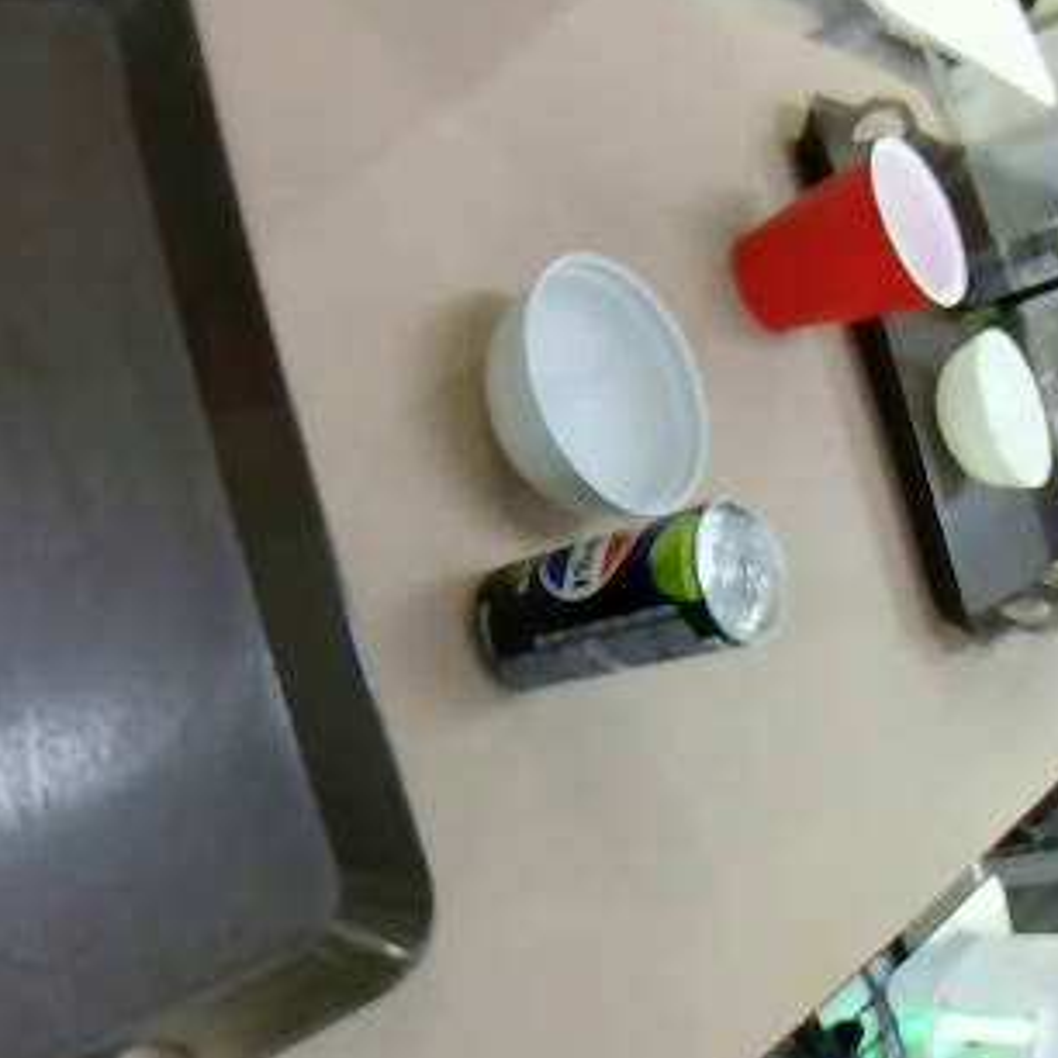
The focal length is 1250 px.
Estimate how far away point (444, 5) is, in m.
0.577
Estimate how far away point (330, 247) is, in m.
0.496
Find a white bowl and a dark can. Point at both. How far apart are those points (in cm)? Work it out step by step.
White bowl: pixel (596, 402), depth ≈ 56.9 cm
Dark can: pixel (689, 582), depth ≈ 43.9 cm
Offset in the image plane ≈ 9.7 cm
Depth offset = 56.9 - 43.9 = 13.0 cm
Distance = sqrt(offset in the image plane^2 + depth offset^2) = sqrt(9.7^2 + 13.0^2) = 16.2 cm
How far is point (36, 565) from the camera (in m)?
0.368
